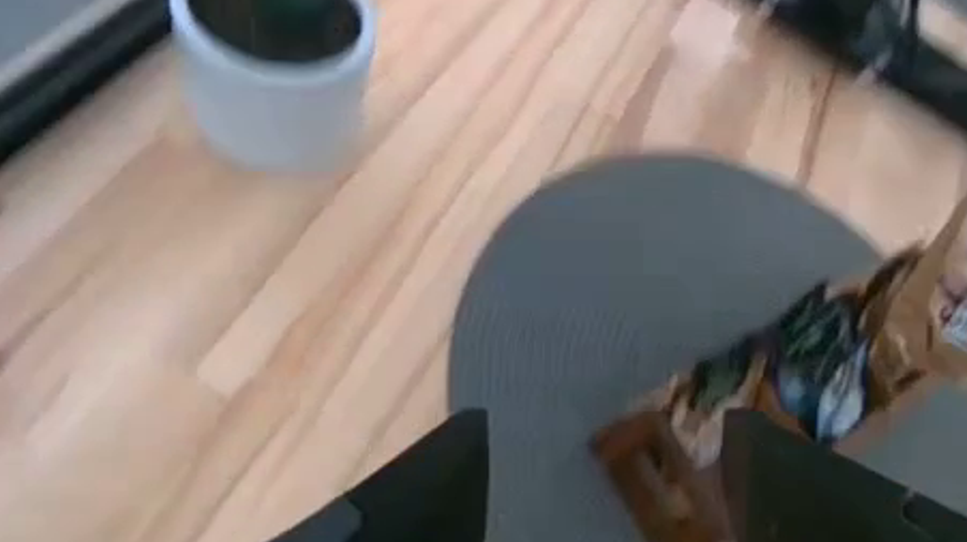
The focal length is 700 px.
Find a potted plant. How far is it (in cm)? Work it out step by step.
Pixel: (271, 9)
Edges: (181, 51), (372, 51)
Apparent size = 372 - 181 = 191 px
Physical size: about 8.7 cm
Distance from the camera = focal length * physical size / apparent size = 700 * 8.7 / 191 = 31.9 cm
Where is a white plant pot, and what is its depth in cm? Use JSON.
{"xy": [275, 110], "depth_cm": 33.4}
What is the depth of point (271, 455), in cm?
31.6
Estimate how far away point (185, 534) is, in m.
0.291
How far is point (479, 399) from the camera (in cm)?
36.1
